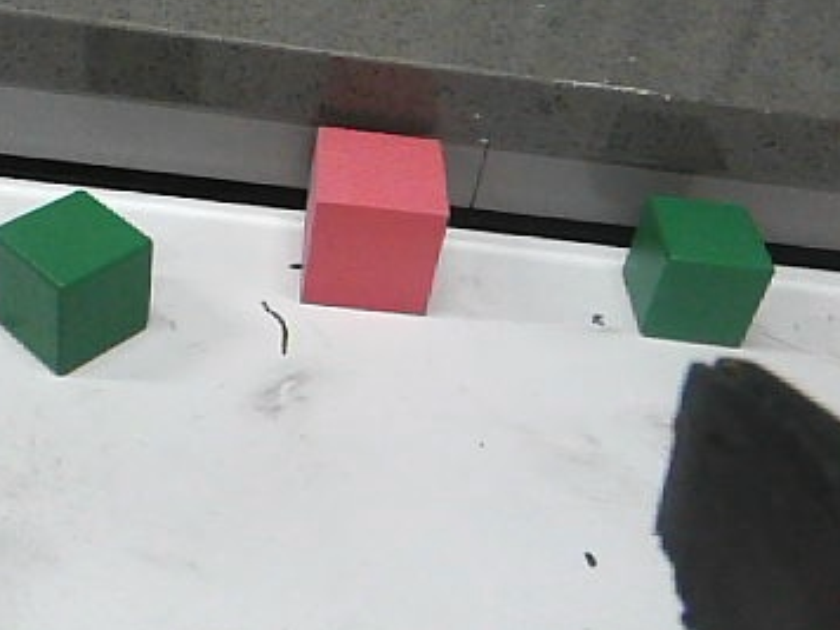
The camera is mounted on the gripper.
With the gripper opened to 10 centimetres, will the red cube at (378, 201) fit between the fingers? yes
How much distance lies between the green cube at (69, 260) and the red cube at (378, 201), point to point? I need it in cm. 13.4 centimetres
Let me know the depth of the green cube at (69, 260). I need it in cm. 46.6 centimetres
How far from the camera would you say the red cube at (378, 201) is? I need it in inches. 19.9 inches
